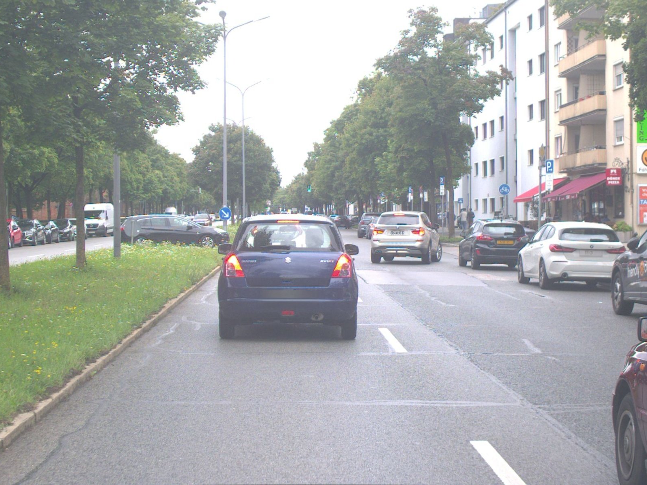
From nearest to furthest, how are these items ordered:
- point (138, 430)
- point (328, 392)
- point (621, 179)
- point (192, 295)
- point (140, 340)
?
point (138, 430) < point (328, 392) < point (140, 340) < point (192, 295) < point (621, 179)

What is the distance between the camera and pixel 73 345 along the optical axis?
1341 centimetres

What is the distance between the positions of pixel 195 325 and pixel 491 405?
323 inches

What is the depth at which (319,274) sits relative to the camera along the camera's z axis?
52.2 feet

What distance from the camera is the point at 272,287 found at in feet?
52.1

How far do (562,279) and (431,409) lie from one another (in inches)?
721

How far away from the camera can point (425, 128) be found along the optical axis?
69.6m

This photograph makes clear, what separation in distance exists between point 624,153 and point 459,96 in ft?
28.3

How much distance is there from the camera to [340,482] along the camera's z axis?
796 cm

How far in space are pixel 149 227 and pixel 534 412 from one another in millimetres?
37962

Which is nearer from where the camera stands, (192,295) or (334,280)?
(334,280)

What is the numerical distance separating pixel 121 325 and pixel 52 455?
6.82m

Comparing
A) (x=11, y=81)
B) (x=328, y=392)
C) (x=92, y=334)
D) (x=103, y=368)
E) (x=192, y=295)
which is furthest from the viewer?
(x=192, y=295)

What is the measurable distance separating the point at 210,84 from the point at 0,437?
21.6 meters

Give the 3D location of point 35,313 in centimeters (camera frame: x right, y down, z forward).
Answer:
(-347, 84, 1664)

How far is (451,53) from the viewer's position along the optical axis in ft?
233

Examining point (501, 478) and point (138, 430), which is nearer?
point (501, 478)

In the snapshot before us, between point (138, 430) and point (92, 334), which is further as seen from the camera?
point (92, 334)

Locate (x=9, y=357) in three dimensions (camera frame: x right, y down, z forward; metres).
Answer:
(-2.67, 0.97, 11.75)

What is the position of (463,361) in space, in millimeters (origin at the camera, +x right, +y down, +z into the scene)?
(1476, 1250, 14633)

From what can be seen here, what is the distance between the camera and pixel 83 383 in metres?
11.7

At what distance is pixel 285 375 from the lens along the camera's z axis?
1313 centimetres

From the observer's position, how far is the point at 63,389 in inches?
427
